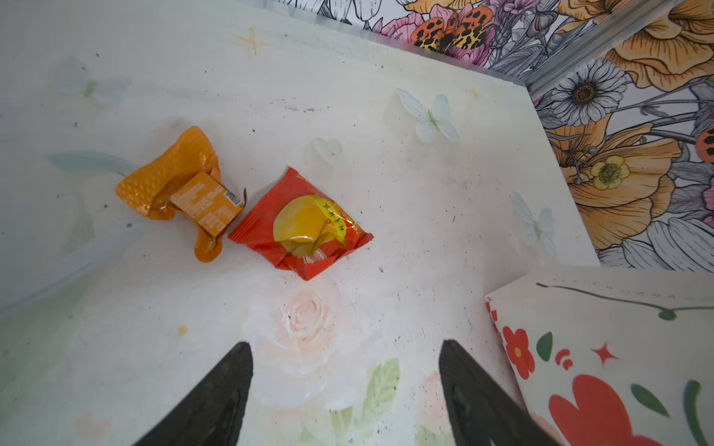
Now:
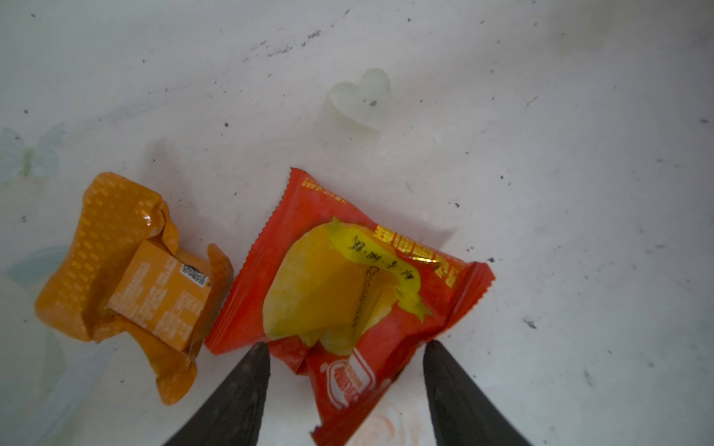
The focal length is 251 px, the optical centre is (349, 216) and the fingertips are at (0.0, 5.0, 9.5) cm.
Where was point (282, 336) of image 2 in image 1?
[281, 239]
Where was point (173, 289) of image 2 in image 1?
[217, 202]
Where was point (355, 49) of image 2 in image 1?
[329, 126]
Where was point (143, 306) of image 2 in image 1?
[195, 206]
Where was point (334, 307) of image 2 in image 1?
[309, 232]
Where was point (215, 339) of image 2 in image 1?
[236, 236]
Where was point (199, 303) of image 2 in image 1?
[232, 214]
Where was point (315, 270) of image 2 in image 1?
[304, 213]
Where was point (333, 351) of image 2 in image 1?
[299, 256]
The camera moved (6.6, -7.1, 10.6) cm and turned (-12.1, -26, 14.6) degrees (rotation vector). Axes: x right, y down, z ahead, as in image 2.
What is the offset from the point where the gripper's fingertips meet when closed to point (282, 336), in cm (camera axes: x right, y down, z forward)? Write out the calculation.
In image 1: (281, 239)
Lens distortion: small
Without the rotation = (281, 239) rotated by (12.1, 26, -14.6) degrees = (397, 187)
Disparity in y = 187 - 336 = -149 px
Pixels from centre = 187 - 216 = -29 px
Depth = (focal length × move down - pixels from centre × move ahead) / disparity = (251 × (-7.1) - (-29) × 10.6) / (-149) = (-1782.1 - (-307.4)) / (-149) = -1474.7 / (-149) = 9.9 cm
Right of the camera ≈ -2.6 cm
Down from the camera ≈ 4.4 cm
Offset = (right, down, depth) - fingertips = (-2.6, 4.4, 9.9) - (0.0, 5.0, 9.5) = (-2.6, -0.6, 0.4) cm
Between the fingers? maybe
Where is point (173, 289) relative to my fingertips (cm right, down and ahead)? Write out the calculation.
In image 1: (217, 202)
Lens distortion: small
Without the rotation = (217, 202) rotated by (12.1, 26, -14.6) degrees = (334, 169)
Disparity in x = 334 - 173 = 161 px
Pixels from centre = 334 - 349 = -15 px
Depth = (focal length × move right - pixels from centre × move ahead) / disparity = (251 × 6.6 - (-15) × 10.6) / 161 = (1656.6 - (-159)) / 161 = 1815.6 / 161 = 11.3 cm
Right of the camera ≈ -7.9 cm
Down from the camera ≈ 3.1 cm
Offset = (right, down, depth) - fingertips = (-7.9, 3.1, 11.3) - (0.0, 5.0, 9.5) = (-7.9, -1.9, 1.8) cm
Between the fingers? no
